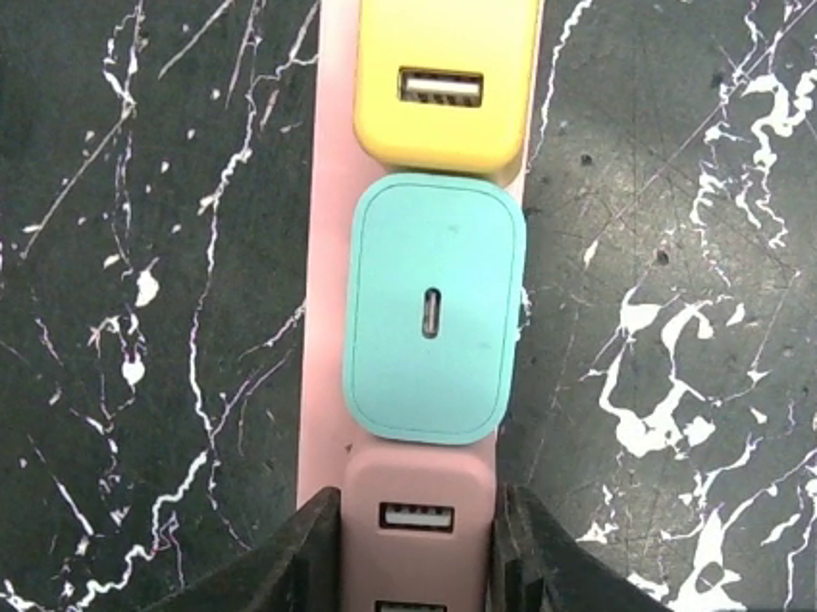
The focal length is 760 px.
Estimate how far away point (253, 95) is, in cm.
18.0
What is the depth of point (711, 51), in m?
0.172
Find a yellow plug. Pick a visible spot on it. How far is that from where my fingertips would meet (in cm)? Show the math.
Where the fingertips would meet: pixel (420, 500), depth ≈ 14.9 cm
Yellow plug: pixel (449, 12), depth ≈ 10.4 cm
Forward = object depth − fingertip depth = 10.4 − 14.9 = -4.5 cm
Right of the fingertips ≈ 0.6 cm
Down from the fingertips ≈ -7.2 cm
Distance = √(forward² + right² + down²) = √((-4.5)² + 0.6² + (-7.2)²) = 8.5 cm
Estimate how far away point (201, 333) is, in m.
0.195
